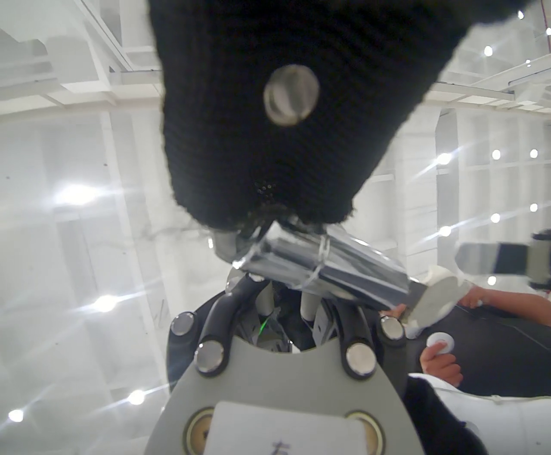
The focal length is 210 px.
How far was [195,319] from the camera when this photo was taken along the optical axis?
69 millimetres

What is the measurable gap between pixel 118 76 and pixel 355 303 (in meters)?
4.873

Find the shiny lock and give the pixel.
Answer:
(353, 267)

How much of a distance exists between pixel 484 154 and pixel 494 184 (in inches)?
23.77

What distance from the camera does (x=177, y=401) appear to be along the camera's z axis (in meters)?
0.049

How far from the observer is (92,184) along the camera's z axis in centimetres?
337.9

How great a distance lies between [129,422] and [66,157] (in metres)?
4.716

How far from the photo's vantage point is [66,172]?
3.219 meters

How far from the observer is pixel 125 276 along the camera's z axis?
146.68 inches

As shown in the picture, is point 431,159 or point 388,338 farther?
point 431,159

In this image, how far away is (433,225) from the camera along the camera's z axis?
396.2cm

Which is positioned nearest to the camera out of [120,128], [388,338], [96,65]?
[388,338]

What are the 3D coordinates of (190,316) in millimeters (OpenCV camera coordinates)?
(-32, 34, 69)

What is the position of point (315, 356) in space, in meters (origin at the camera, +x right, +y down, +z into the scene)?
(0.010, 0.039, 0.058)

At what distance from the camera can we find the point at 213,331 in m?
0.061

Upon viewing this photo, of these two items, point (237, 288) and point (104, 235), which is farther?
point (104, 235)

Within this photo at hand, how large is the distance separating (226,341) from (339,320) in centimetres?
3.7

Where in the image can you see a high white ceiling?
(65, 73)

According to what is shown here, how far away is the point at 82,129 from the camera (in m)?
3.279
